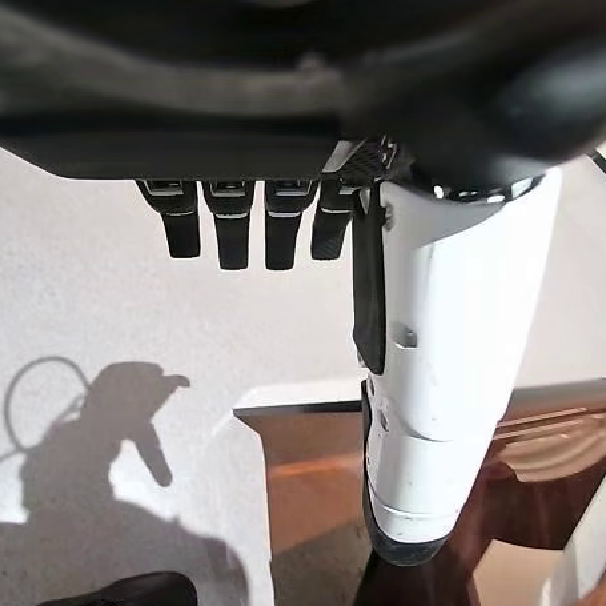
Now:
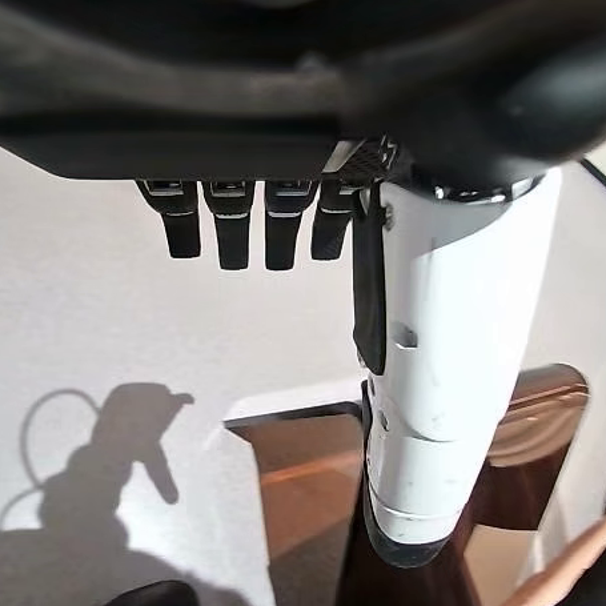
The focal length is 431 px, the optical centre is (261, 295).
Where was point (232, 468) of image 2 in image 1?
[240, 457]
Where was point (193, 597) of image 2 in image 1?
[192, 590]
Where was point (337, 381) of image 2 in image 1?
[351, 378]
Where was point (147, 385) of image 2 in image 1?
[157, 364]
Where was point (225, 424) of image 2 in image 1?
[235, 412]
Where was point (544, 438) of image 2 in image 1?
[572, 456]
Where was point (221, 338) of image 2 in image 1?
[237, 323]
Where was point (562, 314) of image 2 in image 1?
[585, 330]
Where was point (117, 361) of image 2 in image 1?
[129, 336]
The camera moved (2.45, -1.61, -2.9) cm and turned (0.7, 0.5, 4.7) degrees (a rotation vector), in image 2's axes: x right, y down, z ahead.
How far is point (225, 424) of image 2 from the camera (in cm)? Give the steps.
Same point in image 1: (235, 412)
Lens distortion: small
Without the rotation = (235, 412) rotated by (-0.7, -0.5, -4.7) degrees = (241, 420)
Shift in x = 241 - 225 = 16 px
Pixels from centre = 241 - 261 = -20 px
Depth = (focal length × move right - pixels from centre × move ahead) / shift = (431 × 2.45 - (-20) × (-2.9)) / 16 = (1055.95 - 58) / 16 = 997.95 / 16 = 62.4 cm
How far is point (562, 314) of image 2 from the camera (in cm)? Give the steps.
Same point in image 1: (585, 330)
Lens distortion: small
Without the rotation = (585, 330) rotated by (-0.7, -0.5, -4.7) degrees = (581, 309)
Shift in x = 581 - 562 = 19 px
Pixels from centre = 581 - 261 = 320 px
Depth = (focal length × move right - pixels from centre × move ahead) / shift = (431 × 2.45 - 320 × (-2.9)) / 19 = (1055.95 - (-928)) / 19 = 1983.95 / 19 = 104.4 cm
